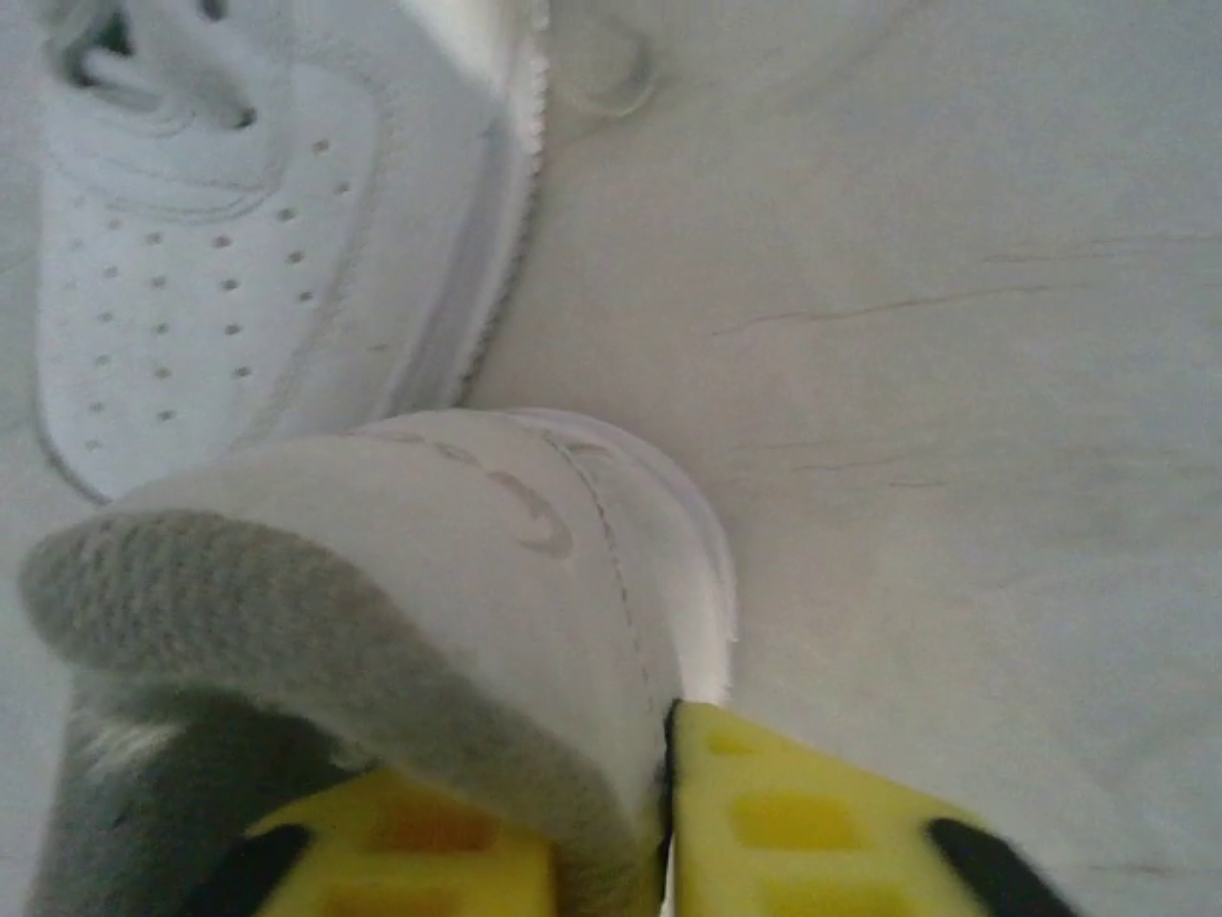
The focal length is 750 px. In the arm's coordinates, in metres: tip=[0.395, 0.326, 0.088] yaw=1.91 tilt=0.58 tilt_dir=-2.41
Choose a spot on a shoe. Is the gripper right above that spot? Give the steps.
Shoe: pixel (291, 182)
Spot straight below the gripper: (614, 744)
Error right in the picture ≈ -0.052 m
Error up in the picture ≈ 0.080 m
Picture right, in the arm's axes = (cos(yaw), sin(yaw)) = (cos(1.91), sin(1.91)) = (-0.333, 0.943)
Picture up, in the arm's axes = (-sin(yaw), cos(yaw)) = (-0.943, -0.333)
Move = error right × picture right + error up × picture up = -0.052 × (-0.333, 0.943) + 0.080 × (-0.943, -0.333) = (-0.058, -0.076) m
Target = tip + move = (0.395, 0.326) + (-0.058, -0.076) = (0.337, 0.250) m
Distance to move = √((-0.058)² + (-0.076)²) = 0.096 m
Lined up (within 0.02 m)? 0.096 ≥ 0.02, so no
